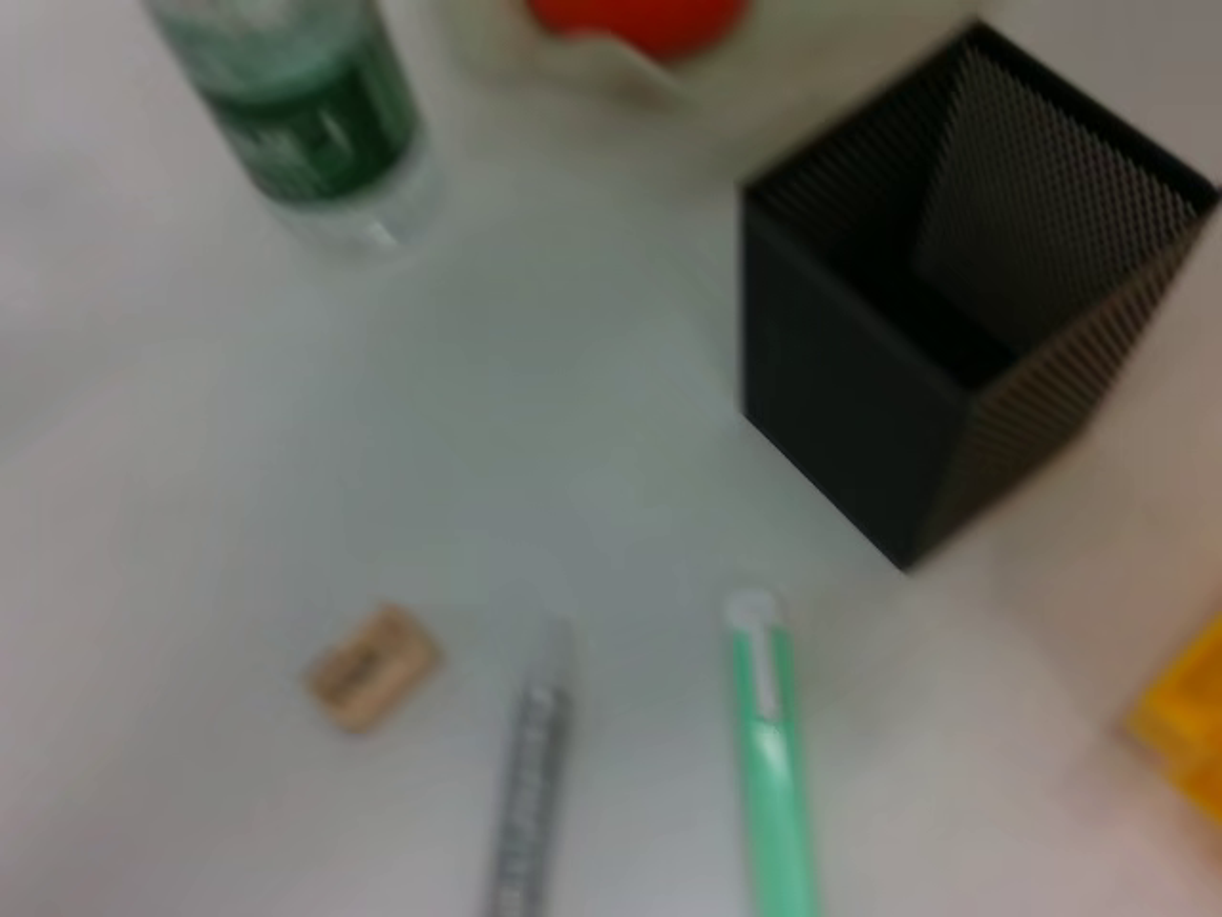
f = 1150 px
How wide should I open the fingers to get around the pen holder at pixel (961, 262)? Tell me briefly. -> Somewhere near 0.124 m.
Length of the straight line joining the pen holder at pixel (961, 262) and the bottle at pixel (298, 81)? Tell me briefly. -> roughly 0.192 m
